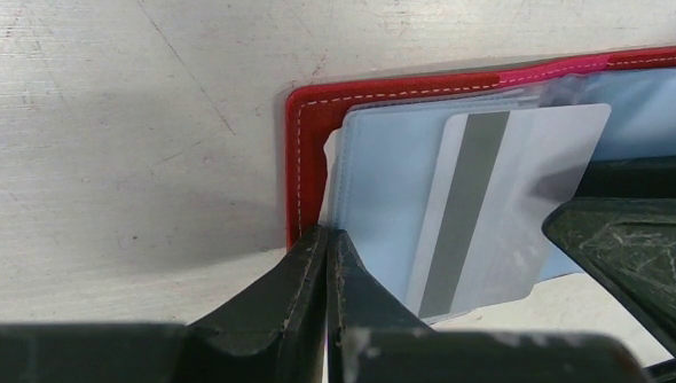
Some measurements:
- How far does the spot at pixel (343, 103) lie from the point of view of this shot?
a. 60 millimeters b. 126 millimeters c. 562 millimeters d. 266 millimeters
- b
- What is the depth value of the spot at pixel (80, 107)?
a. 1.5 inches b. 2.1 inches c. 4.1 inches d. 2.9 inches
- c
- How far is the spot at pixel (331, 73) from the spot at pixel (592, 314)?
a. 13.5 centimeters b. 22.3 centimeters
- b
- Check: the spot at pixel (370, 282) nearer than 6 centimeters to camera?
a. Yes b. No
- b
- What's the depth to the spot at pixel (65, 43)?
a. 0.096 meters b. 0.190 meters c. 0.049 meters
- a
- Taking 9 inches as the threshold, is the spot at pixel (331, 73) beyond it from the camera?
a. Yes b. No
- b
